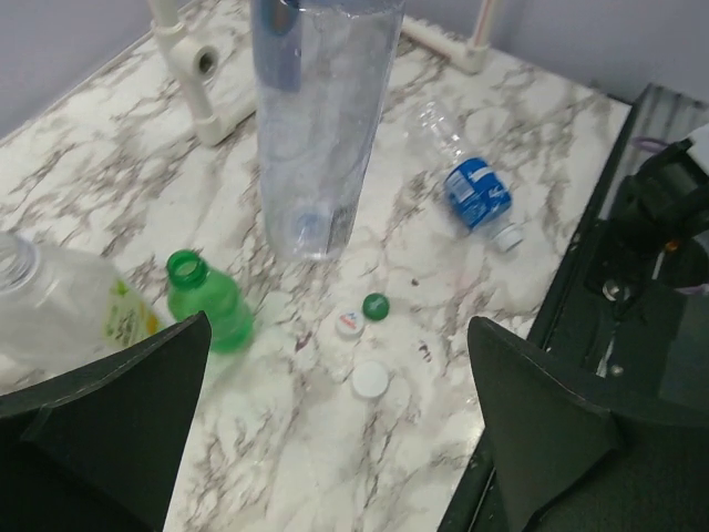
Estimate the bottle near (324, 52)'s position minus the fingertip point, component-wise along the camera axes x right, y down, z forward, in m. (-0.005, -0.097, 0.005)
